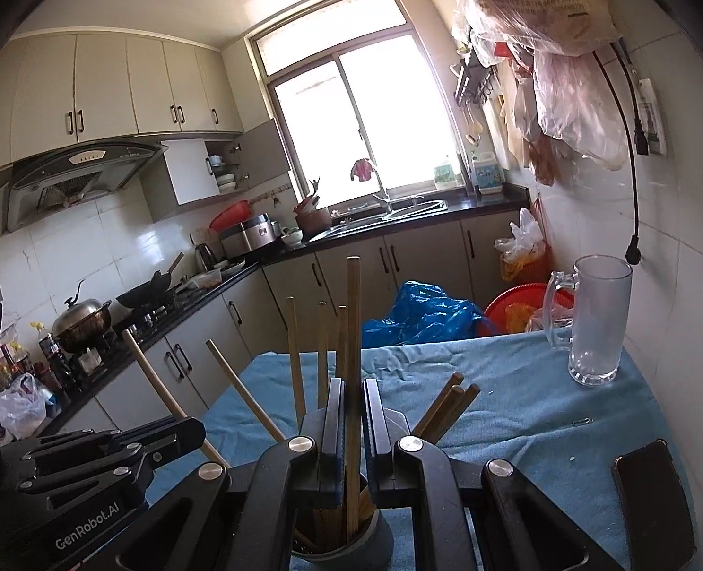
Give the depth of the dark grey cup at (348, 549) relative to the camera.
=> 0.123 m
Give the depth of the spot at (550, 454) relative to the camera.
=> 0.211 m
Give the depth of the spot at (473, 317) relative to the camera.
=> 0.668 m
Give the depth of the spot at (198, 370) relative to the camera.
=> 1.087 m
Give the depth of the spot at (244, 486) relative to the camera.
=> 0.060 m
